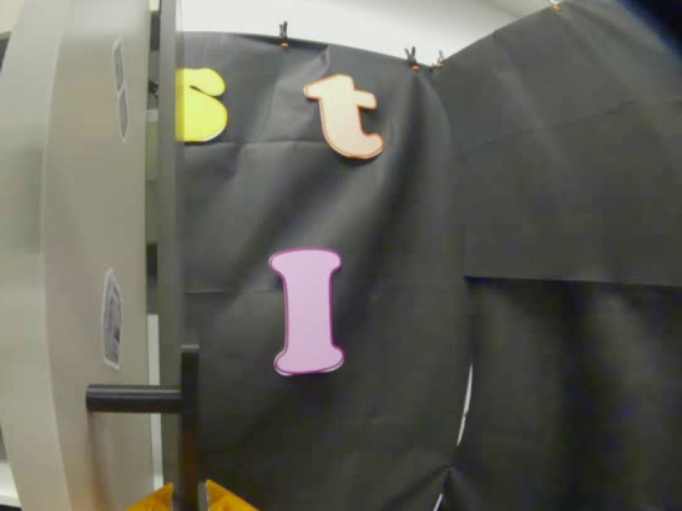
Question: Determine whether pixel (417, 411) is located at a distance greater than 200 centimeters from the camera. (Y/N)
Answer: N.

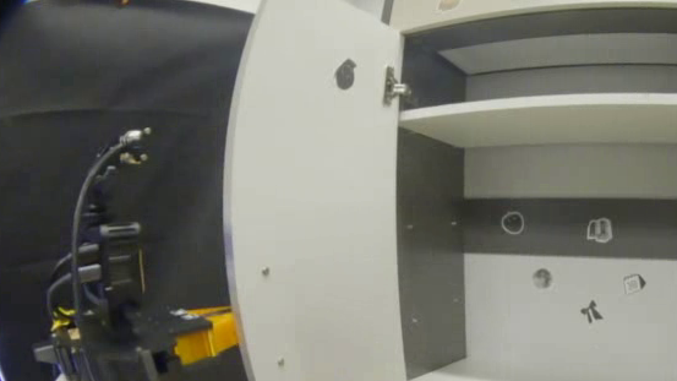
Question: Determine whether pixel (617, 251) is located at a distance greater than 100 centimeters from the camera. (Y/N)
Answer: N.

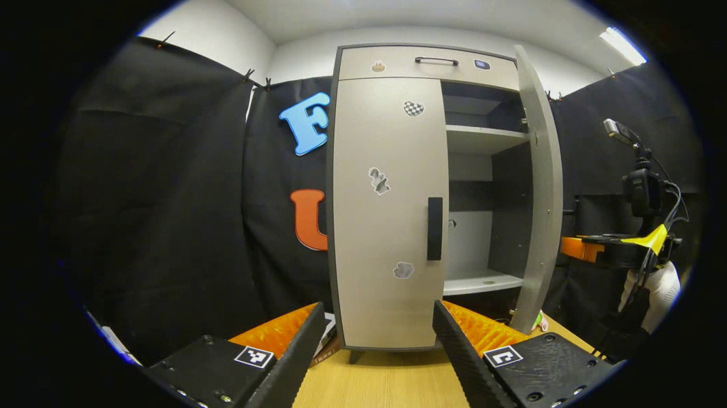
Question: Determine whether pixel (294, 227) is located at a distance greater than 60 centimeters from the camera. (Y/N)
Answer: Y.

